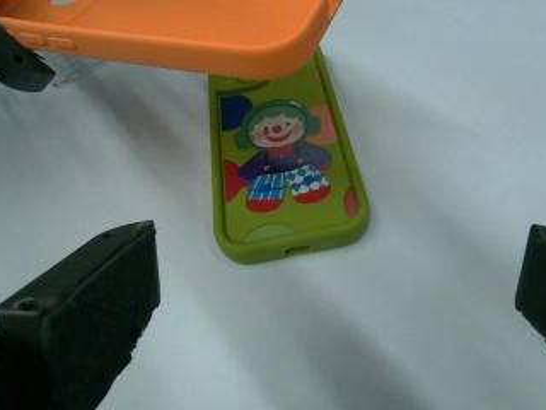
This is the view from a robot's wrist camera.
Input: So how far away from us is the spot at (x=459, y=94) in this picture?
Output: 213 mm
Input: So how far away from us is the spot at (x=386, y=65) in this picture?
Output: 237 mm
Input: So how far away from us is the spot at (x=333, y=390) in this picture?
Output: 146 mm
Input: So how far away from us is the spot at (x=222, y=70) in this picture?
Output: 123 mm
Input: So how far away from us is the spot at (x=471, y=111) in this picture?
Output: 204 mm
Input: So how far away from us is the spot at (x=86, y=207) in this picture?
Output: 221 mm
